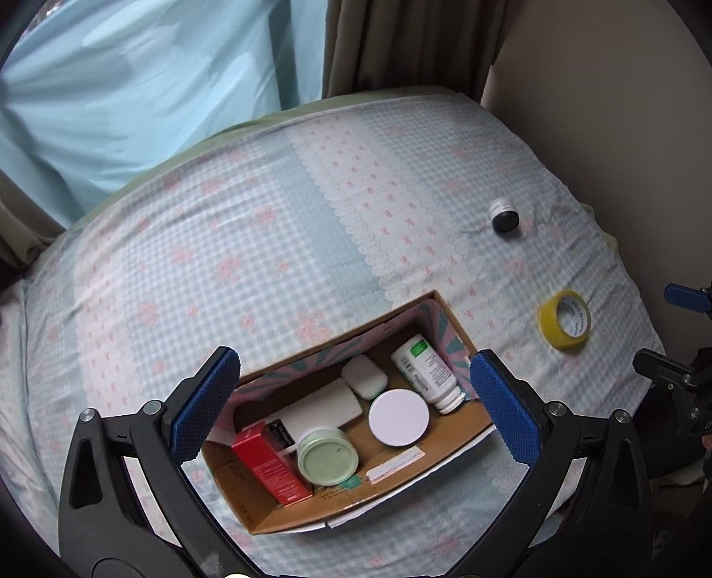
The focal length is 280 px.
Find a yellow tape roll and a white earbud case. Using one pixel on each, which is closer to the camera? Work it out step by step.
Yellow tape roll: at (565, 318), depth: about 37.7 cm
White earbud case: at (364, 377), depth: about 32.8 cm
Depths: 32.8 < 37.7
Closer: white earbud case
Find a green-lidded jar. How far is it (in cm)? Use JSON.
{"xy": [327, 456], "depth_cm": 25.5}
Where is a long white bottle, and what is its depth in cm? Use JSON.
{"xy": [321, 403], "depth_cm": 31.0}
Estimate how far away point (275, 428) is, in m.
0.287
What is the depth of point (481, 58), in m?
0.620
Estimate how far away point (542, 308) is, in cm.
38.3
